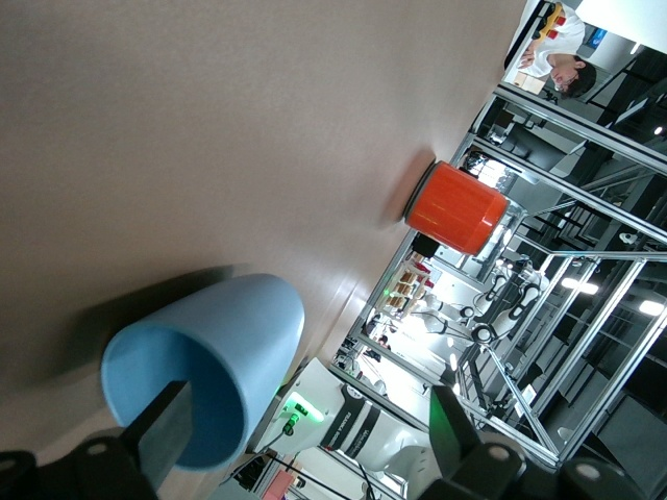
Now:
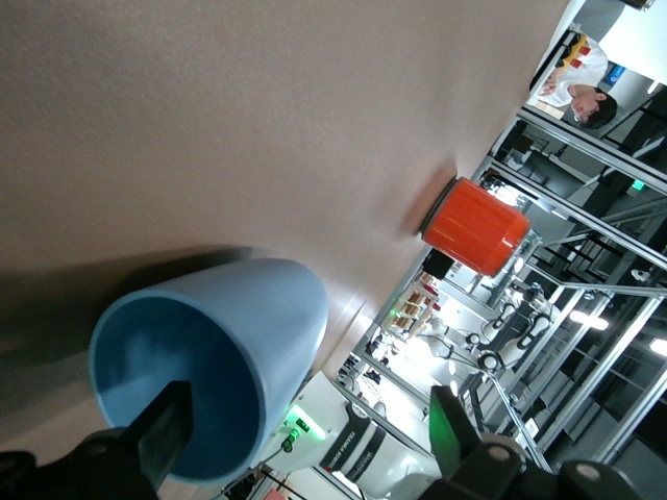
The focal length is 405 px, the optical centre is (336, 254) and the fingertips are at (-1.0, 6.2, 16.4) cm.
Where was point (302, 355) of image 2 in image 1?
[279, 361]
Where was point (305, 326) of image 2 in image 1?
[280, 336]
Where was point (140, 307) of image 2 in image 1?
[138, 335]
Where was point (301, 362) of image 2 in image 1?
[278, 366]
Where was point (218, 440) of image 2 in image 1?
[214, 436]
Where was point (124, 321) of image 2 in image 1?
[126, 347]
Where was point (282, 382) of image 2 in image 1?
[262, 386]
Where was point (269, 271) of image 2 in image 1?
[247, 290]
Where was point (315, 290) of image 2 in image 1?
[289, 302]
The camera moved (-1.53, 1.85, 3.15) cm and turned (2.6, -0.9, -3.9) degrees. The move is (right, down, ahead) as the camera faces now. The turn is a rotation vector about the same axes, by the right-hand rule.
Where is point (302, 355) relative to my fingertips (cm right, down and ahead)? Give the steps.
Match in image 1: (279, 361)
Lens distortion: small
Without the rotation = (279, 361) rotated by (-2.6, 0.9, 3.9) degrees = (277, 377)
Disparity in x = 277 − 302 = -25 px
Pixels from centre = 277 − 336 = -59 px
Depth = (focal length × move right − pixels from centre × move ahead) / disparity = (405 × (-1.53) − (-59) × 3.15) / (-25) = (-619.65 − (-185.85)) / (-25) = -433.8 / (-25) = 17.4 cm
Right of the camera = (x − centre x) × depth / focal length = (302 − 336) × 17.4 / 405 = -1.5 cm
Down from the camera = (y − centre y) × depth / focal length = (355 − 254) × 17.4 / 405 = 4.3 cm
From the fingertips = (right, down, depth) − fingertips = (-1.5, 4.3, 17.4) − (-1.0, 6.2, 16.4) = (-0.5, -1.9, 1.0) cm
Between the fingers? maybe
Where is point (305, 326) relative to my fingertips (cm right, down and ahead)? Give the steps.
Match in image 1: (280, 336)
Lens distortion: small
Without the rotation = (280, 336) rotated by (-2.6, 0.9, 3.9) degrees = (280, 351)
Disparity in x = 280 − 305 = -25 px
Pixels from centre = 280 − 336 = -56 px
Depth = (focal length × move right − pixels from centre × move ahead) / disparity = (405 × (-1.53) − (-56) × 3.15) / (-25) = (-619.65 − (-176.4)) / (-25) = -443.25 / (-25) = 17.7 cm
Right of the camera = (x − centre x) × depth / focal length = (305 − 336) × 17.7 / 405 = -1.4 cm
Down from the camera = (y − centre y) × depth / focal length = (326 − 254) × 17.7 / 405 = 3.1 cm
From the fingertips = (right, down, depth) − fingertips = (-1.4, 3.1, 17.7) − (-1.0, 6.2, 16.4) = (-0.4, -3.1, 1.3) cm
Between the fingers? no
